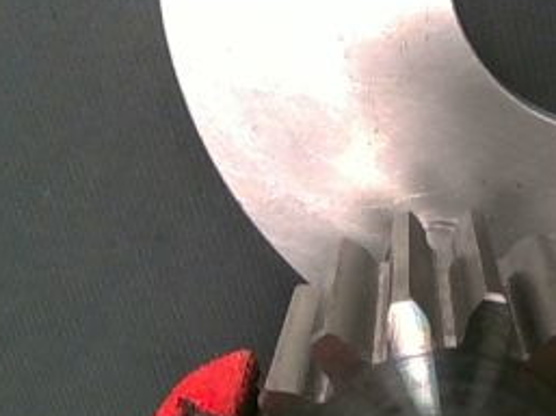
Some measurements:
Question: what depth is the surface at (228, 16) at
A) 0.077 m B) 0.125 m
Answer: B

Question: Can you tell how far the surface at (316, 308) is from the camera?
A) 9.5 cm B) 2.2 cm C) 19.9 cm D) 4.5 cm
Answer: A

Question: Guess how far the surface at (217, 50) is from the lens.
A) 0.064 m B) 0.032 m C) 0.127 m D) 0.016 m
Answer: C

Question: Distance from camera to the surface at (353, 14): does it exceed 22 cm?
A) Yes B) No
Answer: B

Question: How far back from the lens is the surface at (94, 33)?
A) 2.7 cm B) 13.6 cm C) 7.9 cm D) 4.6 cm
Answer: B

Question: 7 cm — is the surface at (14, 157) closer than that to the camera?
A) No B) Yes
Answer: A

